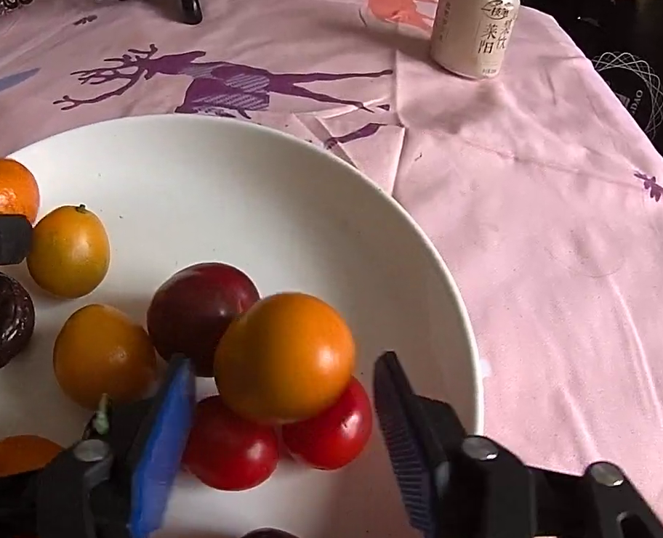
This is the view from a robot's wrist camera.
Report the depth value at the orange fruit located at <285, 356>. approx. 10.4 centimeters
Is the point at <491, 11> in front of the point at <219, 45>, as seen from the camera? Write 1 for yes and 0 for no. 1
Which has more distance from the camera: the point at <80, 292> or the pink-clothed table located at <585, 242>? the pink-clothed table located at <585, 242>
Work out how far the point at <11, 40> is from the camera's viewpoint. approx. 33.2 centimeters
